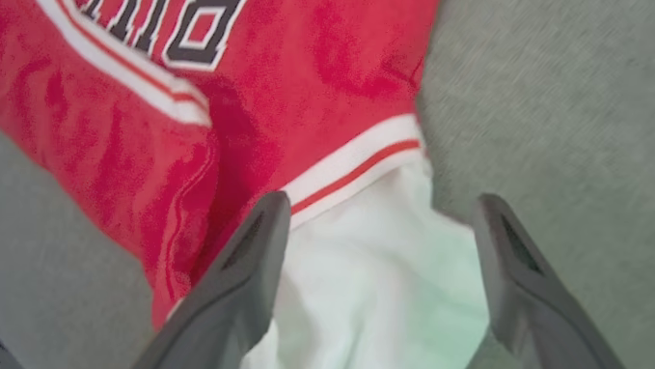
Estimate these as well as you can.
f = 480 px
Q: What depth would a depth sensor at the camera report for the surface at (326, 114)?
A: 16.8 centimetres or so.
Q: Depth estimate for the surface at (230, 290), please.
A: Approximately 8.2 centimetres.
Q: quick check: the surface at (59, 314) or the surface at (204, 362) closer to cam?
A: Looks like the surface at (204, 362).
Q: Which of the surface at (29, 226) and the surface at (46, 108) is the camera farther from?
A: the surface at (29, 226)
